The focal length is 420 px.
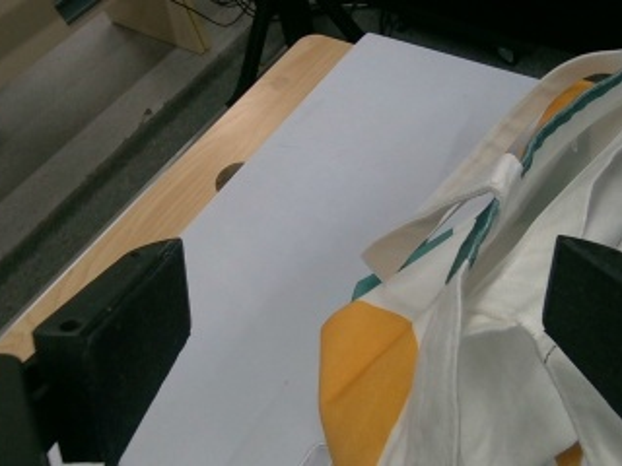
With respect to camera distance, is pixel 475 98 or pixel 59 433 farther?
pixel 475 98

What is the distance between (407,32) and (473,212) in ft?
4.731

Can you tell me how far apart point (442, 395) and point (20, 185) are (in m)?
1.648

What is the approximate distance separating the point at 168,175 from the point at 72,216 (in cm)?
102.5

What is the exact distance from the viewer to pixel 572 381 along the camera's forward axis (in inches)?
6.13

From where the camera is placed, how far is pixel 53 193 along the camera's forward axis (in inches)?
54.11

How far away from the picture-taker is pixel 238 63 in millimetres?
1598

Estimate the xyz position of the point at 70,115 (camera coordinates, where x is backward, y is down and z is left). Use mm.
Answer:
(-1563, -432, 881)

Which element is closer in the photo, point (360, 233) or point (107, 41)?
point (360, 233)

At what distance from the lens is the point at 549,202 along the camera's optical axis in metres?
0.219

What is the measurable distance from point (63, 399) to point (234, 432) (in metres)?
0.283

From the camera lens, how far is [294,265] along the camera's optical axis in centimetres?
37.8

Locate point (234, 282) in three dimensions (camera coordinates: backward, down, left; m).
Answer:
(-0.380, 0.044, 0.068)

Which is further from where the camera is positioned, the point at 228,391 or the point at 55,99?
the point at 55,99

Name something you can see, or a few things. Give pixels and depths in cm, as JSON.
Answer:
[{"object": "strap", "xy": [426, 224], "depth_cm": 20.8}]

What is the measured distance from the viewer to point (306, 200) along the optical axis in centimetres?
41.1

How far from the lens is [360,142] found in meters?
0.437

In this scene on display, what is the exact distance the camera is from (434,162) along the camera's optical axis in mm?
407
